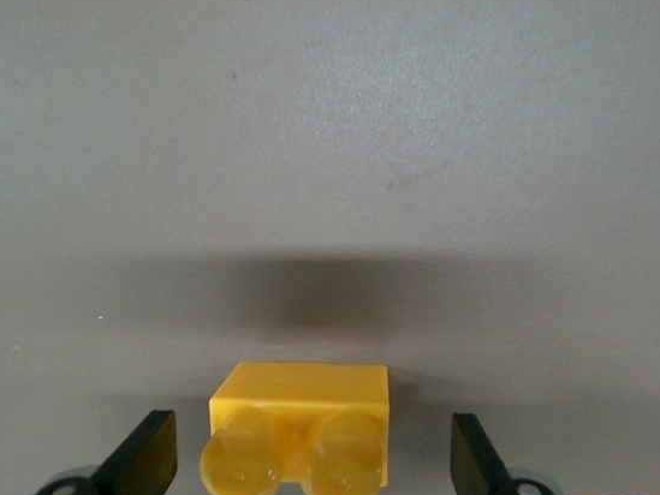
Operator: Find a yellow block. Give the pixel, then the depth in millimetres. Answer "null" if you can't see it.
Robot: (305, 399), 163 mm
